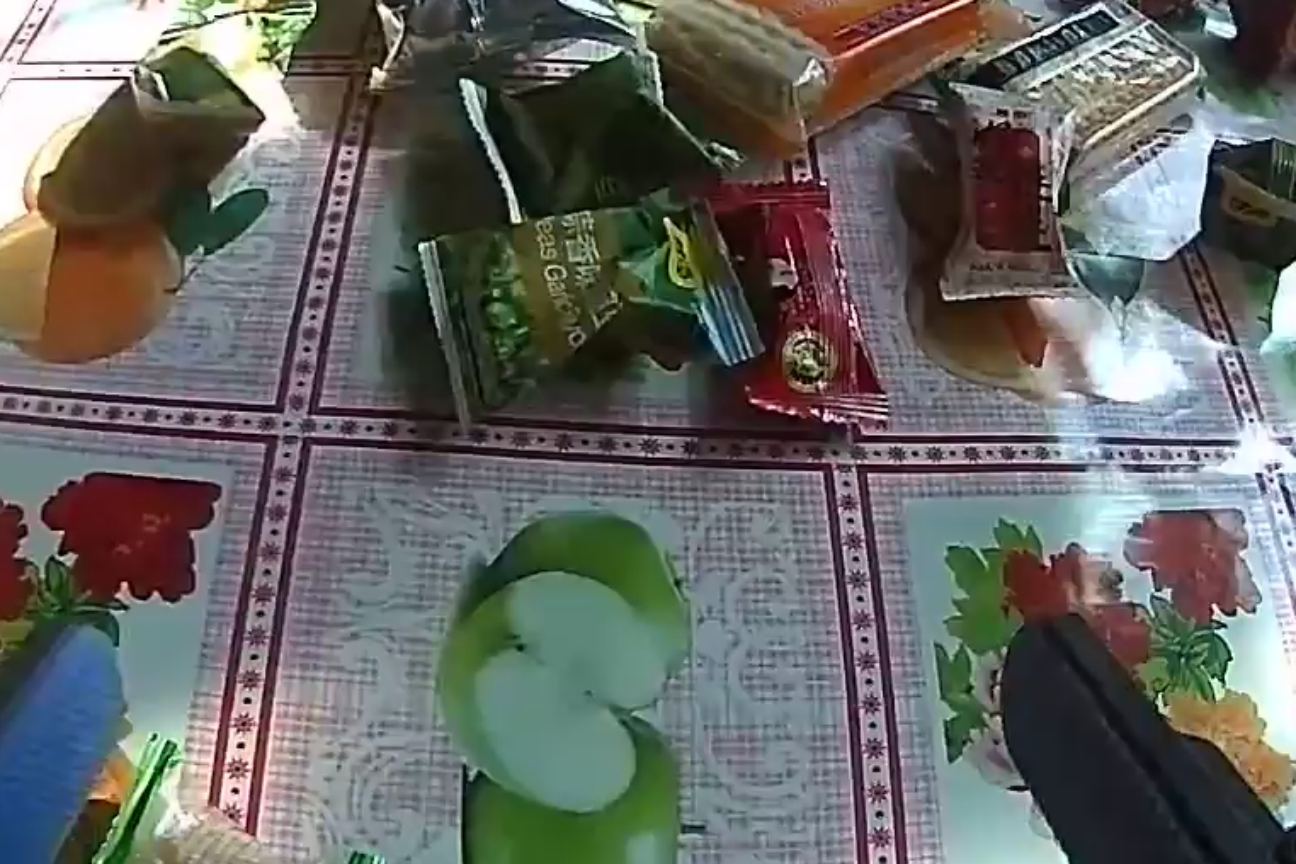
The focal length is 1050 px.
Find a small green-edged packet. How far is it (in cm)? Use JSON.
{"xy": [526, 293], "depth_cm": 23.0}
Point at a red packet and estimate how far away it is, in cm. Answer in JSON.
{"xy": [818, 369], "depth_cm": 23.1}
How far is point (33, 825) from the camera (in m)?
0.083
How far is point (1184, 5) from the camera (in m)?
0.355
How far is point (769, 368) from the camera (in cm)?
22.8
